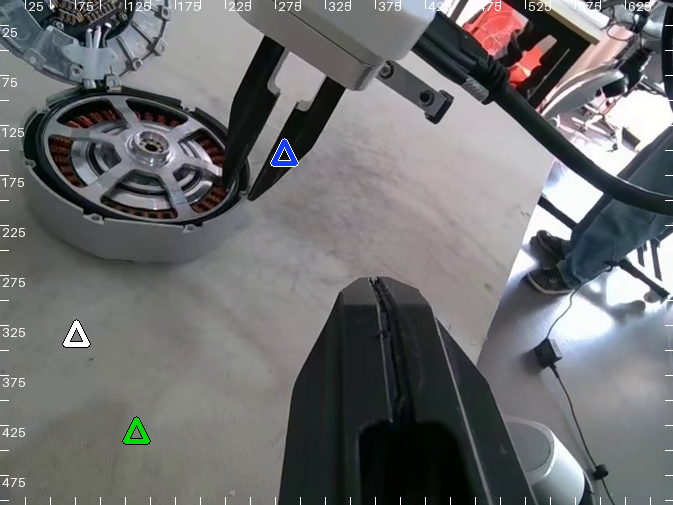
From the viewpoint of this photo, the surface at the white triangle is 15.7 cm away.
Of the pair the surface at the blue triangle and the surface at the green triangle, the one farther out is the surface at the blue triangle.
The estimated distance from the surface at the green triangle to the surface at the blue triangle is 12.5 cm.
